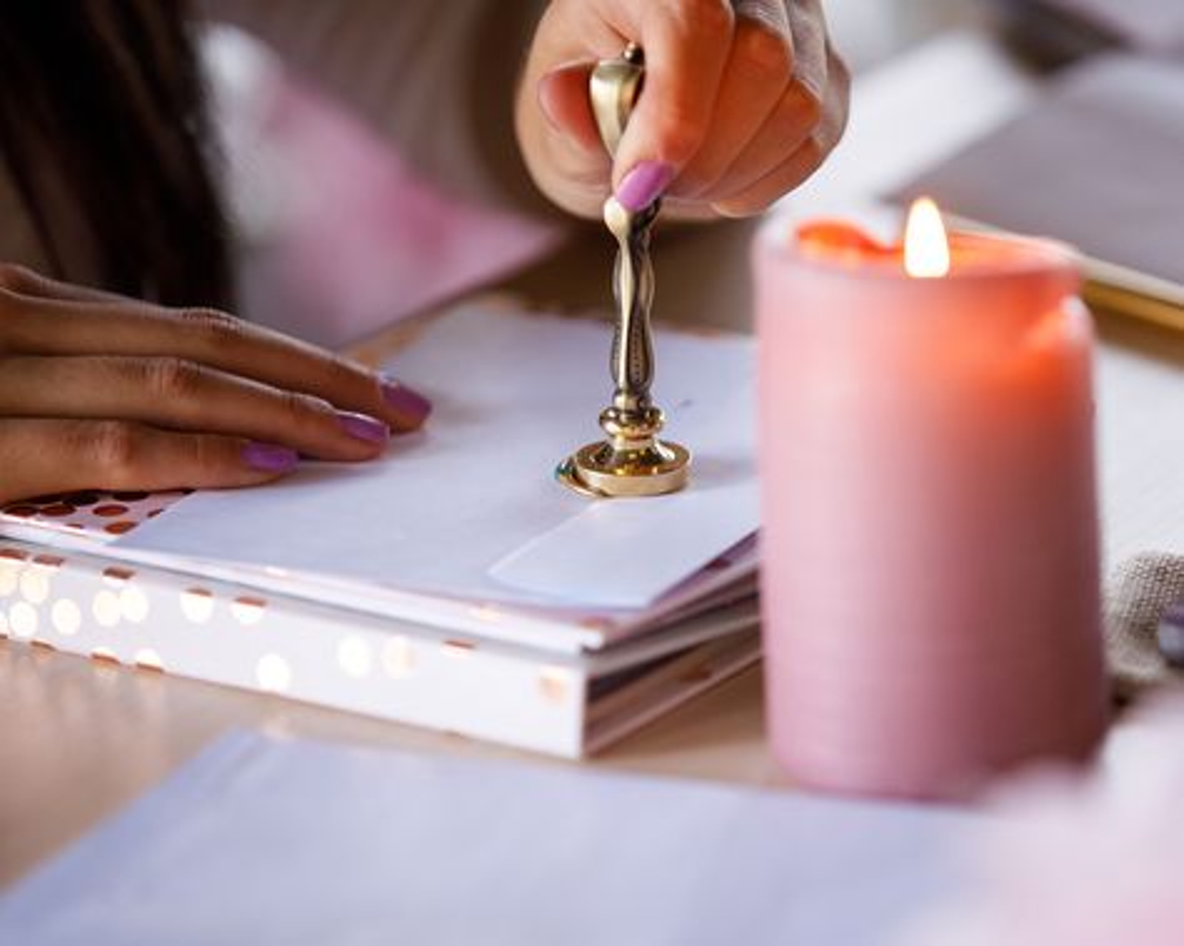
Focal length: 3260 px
width across the lit candle at (925, 507): 61 millimeters
the brass wax seal stamp at (630, 330) distance from the lit candle at (925, 507): 150 millimeters
physical length of the brass wax seal stamp: 98 millimeters
the lit candle at (925, 507) actual length: 107 millimeters
